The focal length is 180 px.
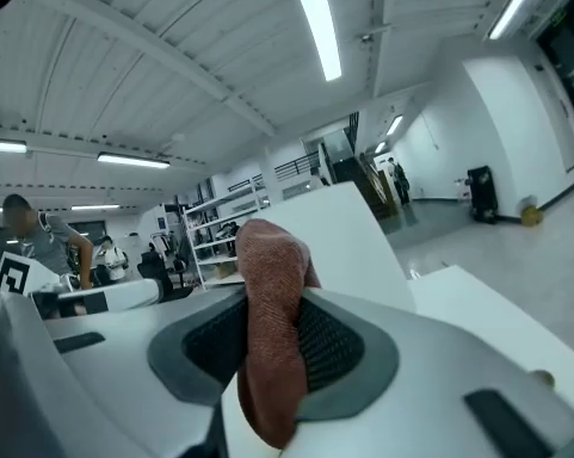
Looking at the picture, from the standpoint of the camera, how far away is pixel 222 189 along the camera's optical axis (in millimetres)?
5053

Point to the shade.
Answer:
(339, 227)

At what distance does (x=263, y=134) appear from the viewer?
3.310 metres

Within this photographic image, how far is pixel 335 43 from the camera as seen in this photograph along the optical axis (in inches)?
42.21

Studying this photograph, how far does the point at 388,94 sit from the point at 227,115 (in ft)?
9.510

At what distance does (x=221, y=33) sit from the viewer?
101.6 centimetres

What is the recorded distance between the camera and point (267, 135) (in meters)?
3.286

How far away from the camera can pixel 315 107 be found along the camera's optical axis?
284.2 centimetres

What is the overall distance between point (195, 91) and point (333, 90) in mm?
2153

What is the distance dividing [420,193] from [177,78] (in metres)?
5.806

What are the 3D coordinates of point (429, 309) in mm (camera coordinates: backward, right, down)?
(-415, 382, 230)

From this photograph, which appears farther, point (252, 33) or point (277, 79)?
point (277, 79)

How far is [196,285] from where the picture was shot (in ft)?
13.505

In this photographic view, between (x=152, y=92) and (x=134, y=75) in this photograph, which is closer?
(x=134, y=75)

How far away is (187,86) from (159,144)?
4.714 feet

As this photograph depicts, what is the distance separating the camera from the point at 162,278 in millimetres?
2481

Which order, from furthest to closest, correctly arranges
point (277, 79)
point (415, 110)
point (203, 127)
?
point (415, 110)
point (203, 127)
point (277, 79)

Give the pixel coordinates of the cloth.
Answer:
(273, 334)

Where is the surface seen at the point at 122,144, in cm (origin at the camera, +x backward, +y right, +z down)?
(-202.5, -265.5, -125.3)
